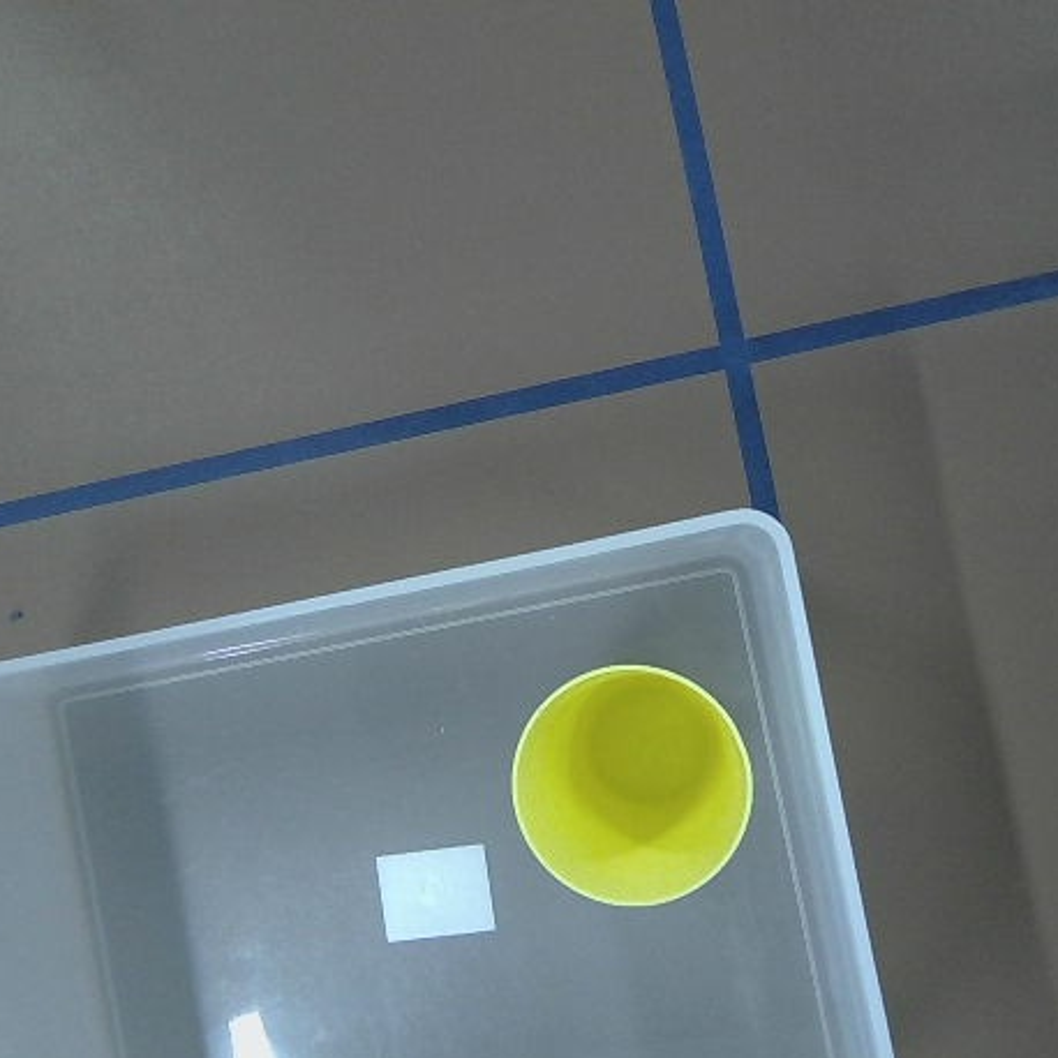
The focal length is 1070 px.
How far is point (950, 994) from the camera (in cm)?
40.9
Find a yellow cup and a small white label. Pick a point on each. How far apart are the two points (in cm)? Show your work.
Yellow cup: at (629, 761), depth ≈ 42.0 cm
Small white label: at (435, 890), depth ≈ 43.1 cm
Difference across the image ≈ 9.4 cm
Depth difference = 43.1 - 42.0 = 1.1 cm
Total distance = √(difference across the image² + depth difference²) = √(9.4² + 1.1²) = 9.5 cm
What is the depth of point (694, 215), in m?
0.425
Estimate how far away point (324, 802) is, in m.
0.436
